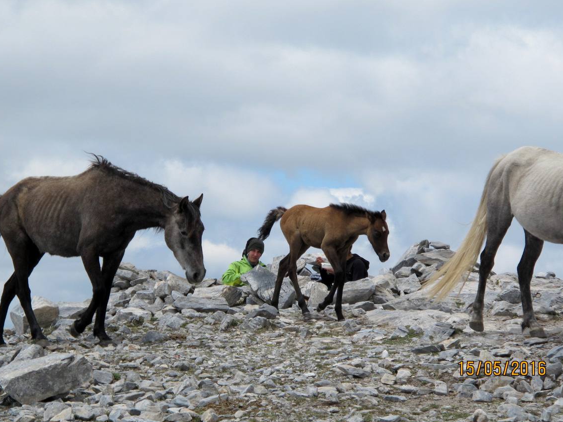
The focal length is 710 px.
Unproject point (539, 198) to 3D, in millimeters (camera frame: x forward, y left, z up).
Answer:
(9360, -3412, 161)

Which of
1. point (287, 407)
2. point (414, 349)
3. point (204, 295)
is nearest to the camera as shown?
point (287, 407)

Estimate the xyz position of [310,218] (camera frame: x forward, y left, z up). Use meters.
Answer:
(13.21, -0.54, -0.14)

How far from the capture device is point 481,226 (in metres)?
10.6

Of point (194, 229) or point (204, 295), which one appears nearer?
point (194, 229)

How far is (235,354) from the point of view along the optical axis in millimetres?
9374

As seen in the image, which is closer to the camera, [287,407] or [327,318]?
[287,407]

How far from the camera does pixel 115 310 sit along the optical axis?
13.2 m

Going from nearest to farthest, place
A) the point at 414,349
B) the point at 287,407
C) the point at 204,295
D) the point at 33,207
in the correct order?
the point at 287,407
the point at 414,349
the point at 33,207
the point at 204,295

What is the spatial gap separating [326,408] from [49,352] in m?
4.53

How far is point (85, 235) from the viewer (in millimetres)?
9942

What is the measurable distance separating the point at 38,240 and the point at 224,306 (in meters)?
3.69

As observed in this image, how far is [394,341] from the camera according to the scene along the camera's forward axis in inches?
388

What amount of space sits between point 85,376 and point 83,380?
0.13ft

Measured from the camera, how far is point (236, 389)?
7.37 meters

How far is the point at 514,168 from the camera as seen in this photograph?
10.1 meters

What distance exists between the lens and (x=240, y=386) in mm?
7537

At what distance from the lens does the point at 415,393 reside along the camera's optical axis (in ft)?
24.2

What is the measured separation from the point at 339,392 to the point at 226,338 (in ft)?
11.7

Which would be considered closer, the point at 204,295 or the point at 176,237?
the point at 176,237

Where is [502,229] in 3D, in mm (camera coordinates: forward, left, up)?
(10184, -3181, -262)

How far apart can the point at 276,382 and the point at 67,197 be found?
15.3 feet

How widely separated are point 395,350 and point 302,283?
21.9ft
